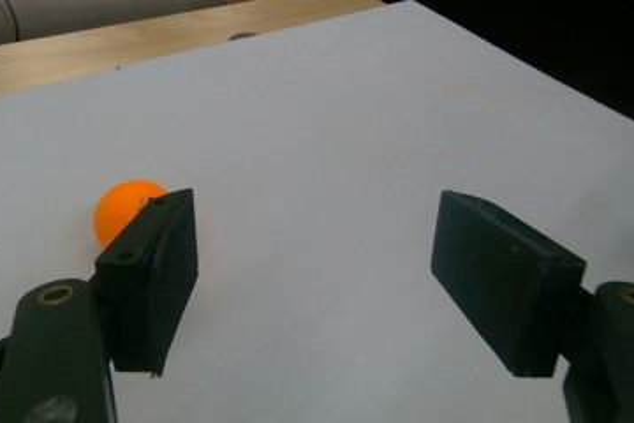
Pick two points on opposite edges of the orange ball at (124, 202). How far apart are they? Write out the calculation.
Physical size ~ 3.2 cm
Edges: (94, 230), (148, 182)
Size in the image = sqrt((148 - 94)**2 + (230 - 182)**2) = 72 px
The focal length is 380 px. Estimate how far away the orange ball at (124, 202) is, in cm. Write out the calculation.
Distance from the camera = focal length * physical size / size in the image = 380 * 3.2 / 72 = 16.9 cm
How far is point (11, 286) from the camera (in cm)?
17.6
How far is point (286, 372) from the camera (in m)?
0.172
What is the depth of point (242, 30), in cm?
41.1
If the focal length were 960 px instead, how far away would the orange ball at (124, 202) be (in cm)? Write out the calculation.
Distance from the camera = focal length * physical size / size in the image = 960 * 3.2 / 72 = 42.7 cm
